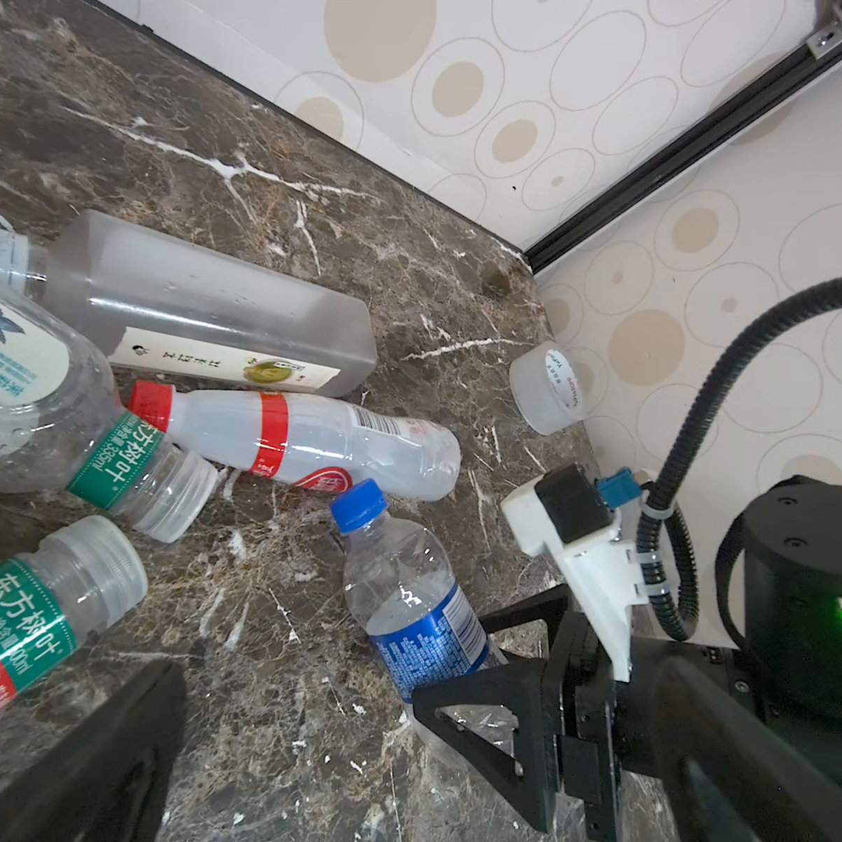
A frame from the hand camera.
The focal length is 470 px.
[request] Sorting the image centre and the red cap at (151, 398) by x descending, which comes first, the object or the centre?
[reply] the centre
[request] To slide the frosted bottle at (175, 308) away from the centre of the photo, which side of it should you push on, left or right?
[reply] right
